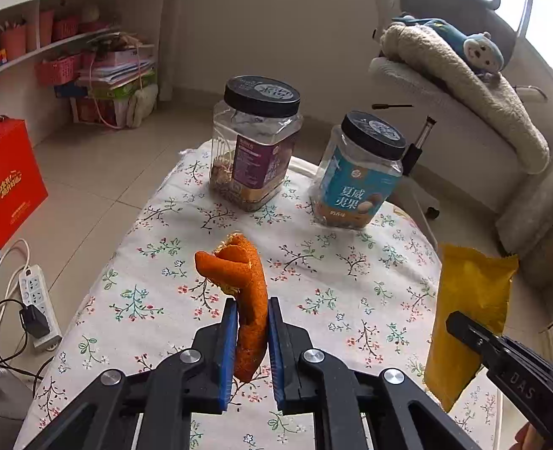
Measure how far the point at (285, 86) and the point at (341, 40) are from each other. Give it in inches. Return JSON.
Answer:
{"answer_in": 34.3}
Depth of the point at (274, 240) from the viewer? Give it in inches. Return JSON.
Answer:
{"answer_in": 13.4}
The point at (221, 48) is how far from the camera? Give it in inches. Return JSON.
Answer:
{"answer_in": 37.5}
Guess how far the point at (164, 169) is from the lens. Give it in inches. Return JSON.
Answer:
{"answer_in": 31.5}
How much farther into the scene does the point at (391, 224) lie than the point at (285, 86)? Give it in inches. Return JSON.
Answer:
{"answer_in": 5.1}
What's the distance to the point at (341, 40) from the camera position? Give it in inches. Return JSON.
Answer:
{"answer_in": 34.3}
